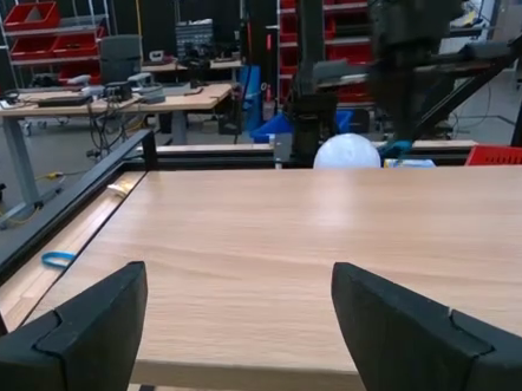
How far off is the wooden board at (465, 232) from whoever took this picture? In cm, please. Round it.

21 centimeters or so.

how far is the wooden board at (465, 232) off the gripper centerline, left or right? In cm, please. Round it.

13 centimeters right.

